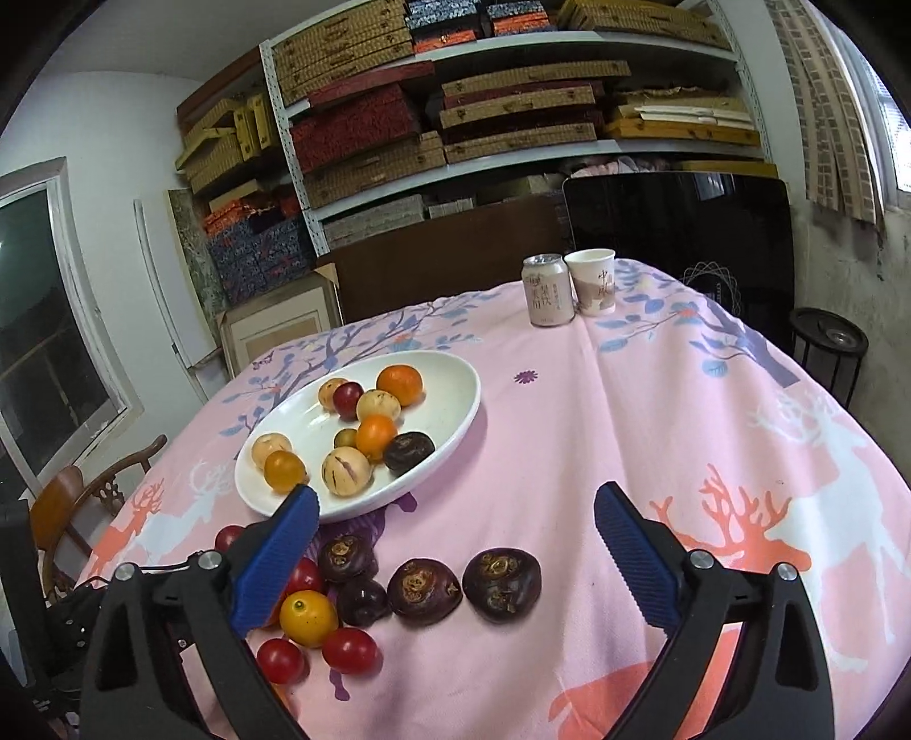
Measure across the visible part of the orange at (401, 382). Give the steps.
True span ≈ 4.7 cm
Endpoints: (383, 369), (421, 396)
Apparent span = √((421 - 383)² + (396 - 369)²) = 47 px
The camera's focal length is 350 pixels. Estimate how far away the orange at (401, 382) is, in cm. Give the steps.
Depth = focal length × true span / apparent span = 350 × 4.7 / 47 = 35.0 cm
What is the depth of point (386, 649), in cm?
15.6
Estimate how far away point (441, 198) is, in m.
1.173
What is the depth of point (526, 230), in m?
1.090
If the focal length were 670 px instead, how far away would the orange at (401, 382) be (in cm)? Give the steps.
Depth = focal length × true span / apparent span = 670 × 4.7 / 47 = 67.0 cm
